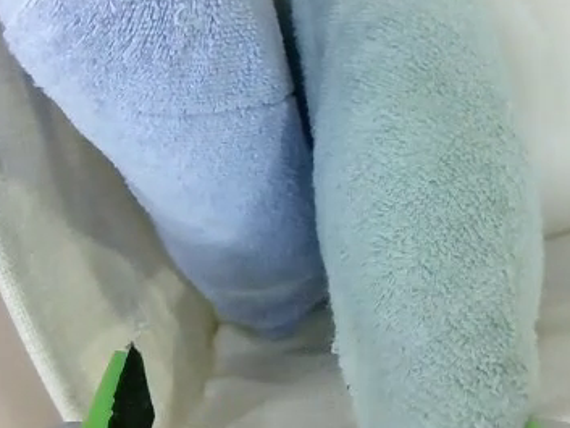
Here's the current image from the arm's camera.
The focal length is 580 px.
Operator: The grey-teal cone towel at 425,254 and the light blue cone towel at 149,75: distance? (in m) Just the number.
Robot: 0.082
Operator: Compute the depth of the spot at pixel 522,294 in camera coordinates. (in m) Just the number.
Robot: 0.118
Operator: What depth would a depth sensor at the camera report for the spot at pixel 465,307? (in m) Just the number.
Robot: 0.114
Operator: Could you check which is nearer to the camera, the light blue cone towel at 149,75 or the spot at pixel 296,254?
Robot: light blue cone towel at 149,75
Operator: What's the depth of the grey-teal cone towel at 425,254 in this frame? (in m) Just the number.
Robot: 0.121
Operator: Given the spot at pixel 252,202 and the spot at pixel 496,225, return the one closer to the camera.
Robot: spot at pixel 496,225
